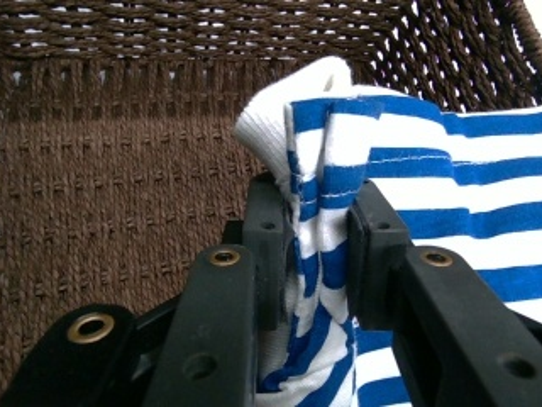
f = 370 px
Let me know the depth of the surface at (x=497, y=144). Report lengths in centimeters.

Maybe 13.7 centimeters.

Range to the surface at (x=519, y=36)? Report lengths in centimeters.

The surface at (x=519, y=36) sits about 16.7 centimeters away.

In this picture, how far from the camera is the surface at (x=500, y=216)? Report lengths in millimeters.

About 122 millimeters from the camera.

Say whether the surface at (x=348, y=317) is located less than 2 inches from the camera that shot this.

Nope

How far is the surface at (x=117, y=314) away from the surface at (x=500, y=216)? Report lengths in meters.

It comes to 0.121 meters.

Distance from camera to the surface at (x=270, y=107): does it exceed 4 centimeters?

Yep

